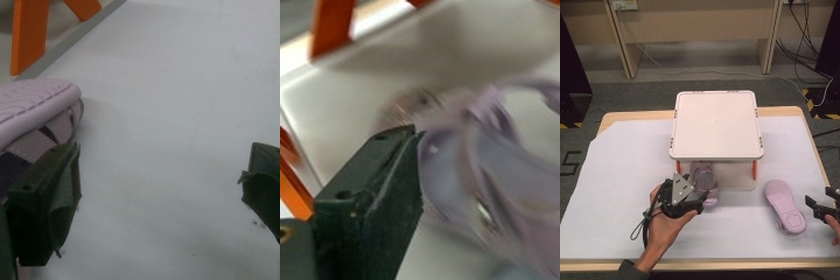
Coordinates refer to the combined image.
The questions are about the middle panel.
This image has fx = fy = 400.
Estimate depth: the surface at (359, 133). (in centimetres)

Approximately 28 cm.

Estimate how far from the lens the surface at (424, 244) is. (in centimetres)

Its depth is about 21 cm.

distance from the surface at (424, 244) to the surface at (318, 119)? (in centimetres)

Looks like 14 cm.

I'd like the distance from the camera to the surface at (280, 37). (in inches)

92 in, roughly.

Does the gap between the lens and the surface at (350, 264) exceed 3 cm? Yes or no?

Yes

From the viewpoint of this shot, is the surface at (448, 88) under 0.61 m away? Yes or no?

Yes

